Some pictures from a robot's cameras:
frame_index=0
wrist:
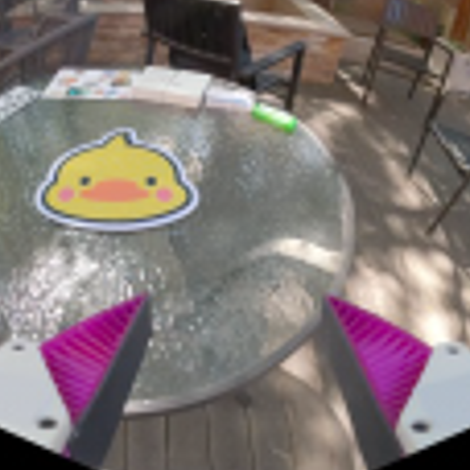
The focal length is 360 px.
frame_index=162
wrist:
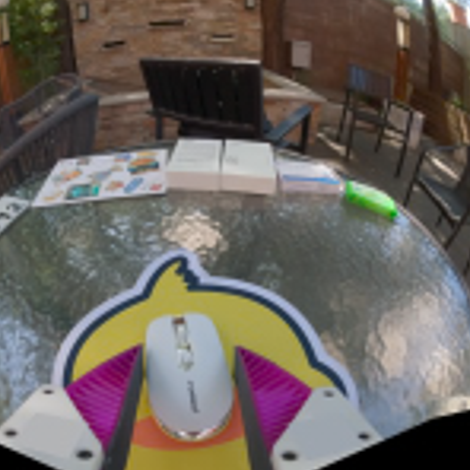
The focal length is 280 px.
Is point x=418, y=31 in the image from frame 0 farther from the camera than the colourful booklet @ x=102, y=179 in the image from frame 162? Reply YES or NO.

YES

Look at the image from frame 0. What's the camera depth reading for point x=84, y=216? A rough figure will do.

about 0.48 m

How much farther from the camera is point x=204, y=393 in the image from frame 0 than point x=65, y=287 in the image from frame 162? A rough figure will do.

0.12 m

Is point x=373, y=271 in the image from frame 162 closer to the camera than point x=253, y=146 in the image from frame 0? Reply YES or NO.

YES

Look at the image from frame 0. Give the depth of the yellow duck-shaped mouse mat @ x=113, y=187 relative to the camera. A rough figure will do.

about 0.52 m

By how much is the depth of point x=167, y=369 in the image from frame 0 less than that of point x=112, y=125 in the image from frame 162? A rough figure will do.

1.63 m

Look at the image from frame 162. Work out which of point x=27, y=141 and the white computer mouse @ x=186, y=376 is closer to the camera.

the white computer mouse @ x=186, y=376

